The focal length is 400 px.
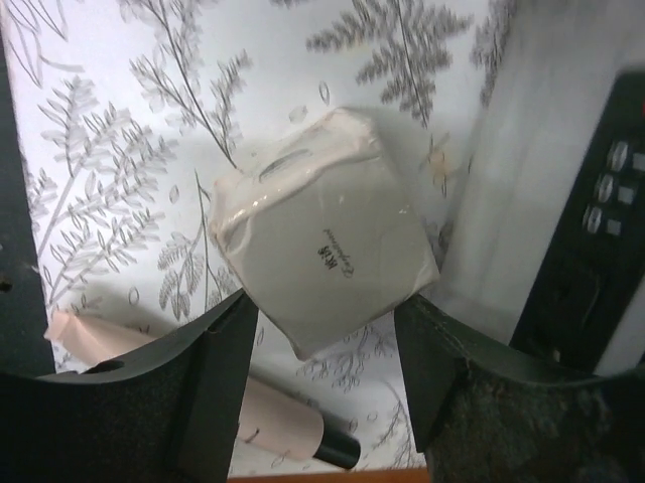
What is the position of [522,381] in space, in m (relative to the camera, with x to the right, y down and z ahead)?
(0.028, 0.020, 0.056)

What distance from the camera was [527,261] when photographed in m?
0.12

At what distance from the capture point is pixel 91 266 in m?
0.15

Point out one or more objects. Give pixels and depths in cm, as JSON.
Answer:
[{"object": "white wrapped square packet", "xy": [323, 242], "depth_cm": 11.6}, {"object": "black cap", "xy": [339, 448], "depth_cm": 19.5}]

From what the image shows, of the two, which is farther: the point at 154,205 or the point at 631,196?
the point at 154,205

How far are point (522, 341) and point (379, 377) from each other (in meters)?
0.10

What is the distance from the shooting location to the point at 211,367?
0.306ft

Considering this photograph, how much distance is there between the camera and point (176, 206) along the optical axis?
0.15 m

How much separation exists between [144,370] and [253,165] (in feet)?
0.29

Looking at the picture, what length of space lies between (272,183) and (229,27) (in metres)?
0.06

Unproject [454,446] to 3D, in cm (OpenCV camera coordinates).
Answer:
(2.6, 4.1, 8.0)

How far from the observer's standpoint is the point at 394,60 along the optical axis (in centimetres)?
14.4

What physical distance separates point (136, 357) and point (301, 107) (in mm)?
102

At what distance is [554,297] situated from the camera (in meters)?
0.10

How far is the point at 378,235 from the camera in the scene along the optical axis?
0.387ft

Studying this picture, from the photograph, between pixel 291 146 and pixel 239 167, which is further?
pixel 239 167

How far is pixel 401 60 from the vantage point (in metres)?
0.14
